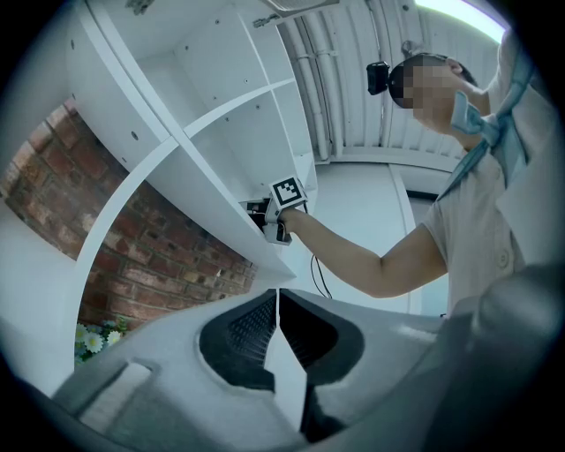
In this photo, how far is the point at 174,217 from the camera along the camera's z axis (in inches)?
14.94

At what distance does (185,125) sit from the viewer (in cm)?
30.9

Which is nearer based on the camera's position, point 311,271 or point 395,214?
point 311,271

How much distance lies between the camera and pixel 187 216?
1.392 feet

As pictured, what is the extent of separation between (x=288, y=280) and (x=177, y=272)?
0.514 meters

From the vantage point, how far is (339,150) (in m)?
1.211

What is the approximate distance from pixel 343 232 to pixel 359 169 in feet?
3.070

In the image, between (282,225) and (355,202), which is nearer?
(282,225)

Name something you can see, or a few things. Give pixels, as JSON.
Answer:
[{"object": "brick wall", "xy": [150, 266]}]

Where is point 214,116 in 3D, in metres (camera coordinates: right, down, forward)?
(-0.100, -0.166, 0.160)

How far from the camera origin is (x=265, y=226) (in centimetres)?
32.7

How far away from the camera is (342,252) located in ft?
0.872

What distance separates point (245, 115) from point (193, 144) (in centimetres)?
19.2

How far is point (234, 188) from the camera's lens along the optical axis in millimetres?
541

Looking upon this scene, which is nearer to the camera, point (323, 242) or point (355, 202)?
point (323, 242)

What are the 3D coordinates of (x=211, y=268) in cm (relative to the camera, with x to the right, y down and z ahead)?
(-30.3, 19.6, 53.9)

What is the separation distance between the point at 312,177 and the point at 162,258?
91.0 centimetres

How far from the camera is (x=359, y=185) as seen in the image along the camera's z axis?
1.285 meters
